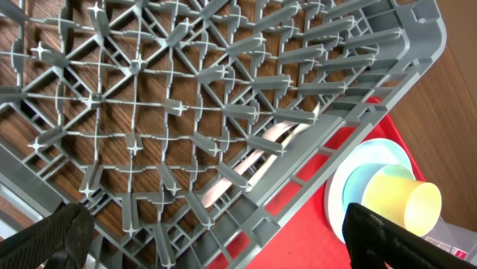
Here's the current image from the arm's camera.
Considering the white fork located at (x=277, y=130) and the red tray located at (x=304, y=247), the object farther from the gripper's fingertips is the red tray.
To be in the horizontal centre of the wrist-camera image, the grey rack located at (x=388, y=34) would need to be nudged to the left.
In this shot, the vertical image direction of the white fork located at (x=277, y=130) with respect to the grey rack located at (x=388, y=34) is down.
